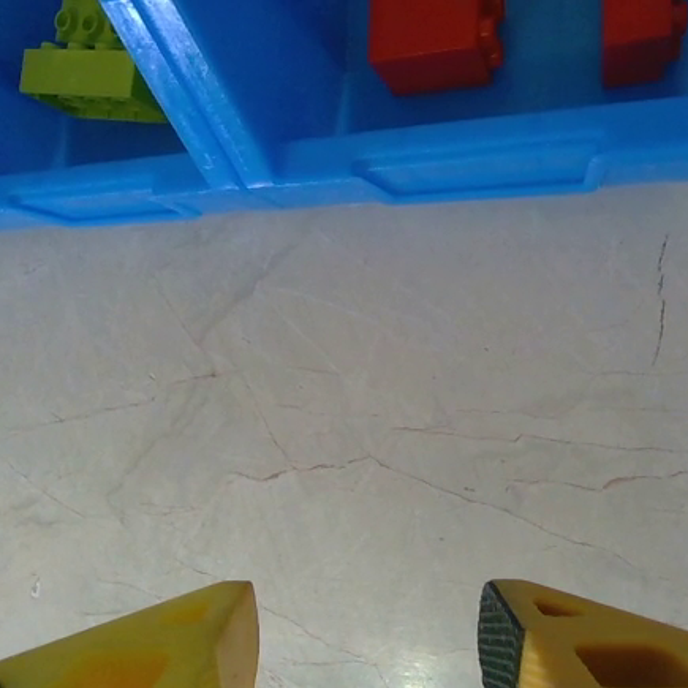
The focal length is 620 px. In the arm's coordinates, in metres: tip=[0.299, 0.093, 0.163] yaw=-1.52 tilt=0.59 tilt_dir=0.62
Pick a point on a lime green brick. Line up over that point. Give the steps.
Lime green brick: pixel (90, 70)
Going straight down, the gripper lands at: (503, 482)
Error right in the image: about -0.163 m
Error up in the image: about 0.171 m
Image right, in the arm's axes = (cos(yaw), sin(yaw)) = (cos(-1.52), sin(-1.52)) = (0.051, -0.999)
Image up, in the arm's axes = (-sin(yaw), cos(yaw)) = (0.999, 0.051)
Move = error right * image right + error up * image up = -0.163 * (0.051, -0.999) + 0.171 * (0.999, 0.051) = (0.163, 0.172) m
Target = tip + move = (0.299, 0.093) + (0.163, 0.172) = (0.462, 0.265) m
Distance to move = sqrt(0.163^2 + 0.172^2) = 0.237 m
Lined up to begin with (within 0.02 m)? 0.237 >= 0.02, so no
